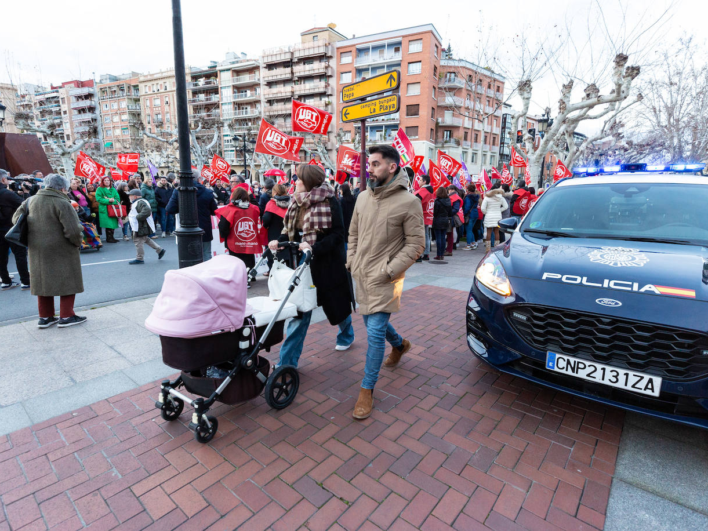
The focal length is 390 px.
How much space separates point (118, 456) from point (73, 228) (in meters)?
3.47

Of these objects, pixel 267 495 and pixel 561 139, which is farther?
pixel 561 139

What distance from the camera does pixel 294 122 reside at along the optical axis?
966 cm

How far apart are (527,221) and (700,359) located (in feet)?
6.61

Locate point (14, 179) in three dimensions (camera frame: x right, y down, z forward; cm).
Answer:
(-802, -204, 917)

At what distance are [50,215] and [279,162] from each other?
188 feet

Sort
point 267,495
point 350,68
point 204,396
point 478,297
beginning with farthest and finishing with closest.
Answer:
1. point 350,68
2. point 478,297
3. point 204,396
4. point 267,495

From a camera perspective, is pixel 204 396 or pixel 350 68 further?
pixel 350 68

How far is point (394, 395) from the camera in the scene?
342 centimetres

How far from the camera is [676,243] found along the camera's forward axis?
126 inches

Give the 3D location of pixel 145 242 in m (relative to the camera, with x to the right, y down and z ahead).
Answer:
(-5.11, -0.58, 9.56)

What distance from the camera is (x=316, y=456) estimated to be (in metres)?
2.63

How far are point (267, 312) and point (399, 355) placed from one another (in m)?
1.63

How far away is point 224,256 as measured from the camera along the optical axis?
303 cm

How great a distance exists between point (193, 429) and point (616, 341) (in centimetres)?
288

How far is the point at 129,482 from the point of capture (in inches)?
93.9

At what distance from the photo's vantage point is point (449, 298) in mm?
6408

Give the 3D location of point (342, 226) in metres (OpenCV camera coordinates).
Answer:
(-0.11, -0.35, 3.59)

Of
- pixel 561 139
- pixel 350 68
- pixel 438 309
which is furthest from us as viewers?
pixel 350 68

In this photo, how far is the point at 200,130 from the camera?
59.0m

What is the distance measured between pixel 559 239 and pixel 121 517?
380 cm

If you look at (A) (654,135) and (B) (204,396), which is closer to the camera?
(B) (204,396)

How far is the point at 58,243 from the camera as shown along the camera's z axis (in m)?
4.85
